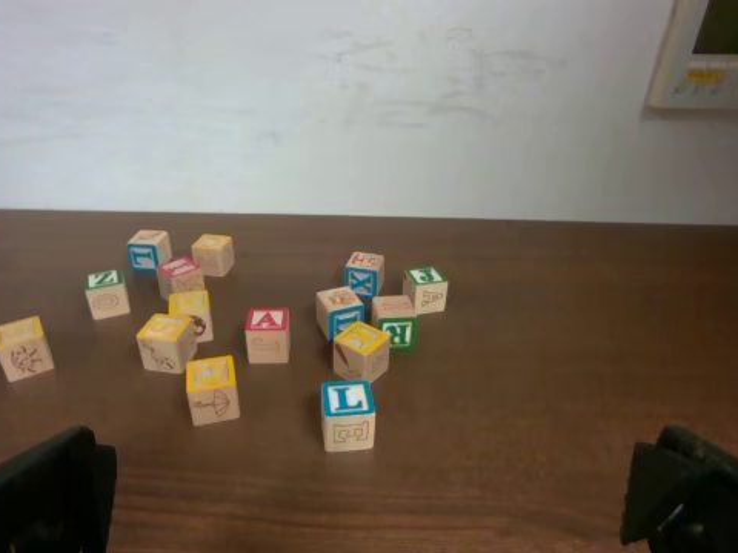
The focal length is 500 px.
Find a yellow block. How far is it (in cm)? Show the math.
Location: (211, 374)
Opposite edges: (186, 377), (235, 370)
Span in pixels = sqrt((235 - 186)^2 + (377 - 370)^2) = 49 px
Real span: about 3.1 cm
Depth = focal length * real span / span in pixels = 500 * 3.1 / 49 = 31.6 cm
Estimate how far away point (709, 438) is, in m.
0.32
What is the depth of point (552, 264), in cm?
52.7
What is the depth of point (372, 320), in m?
0.40
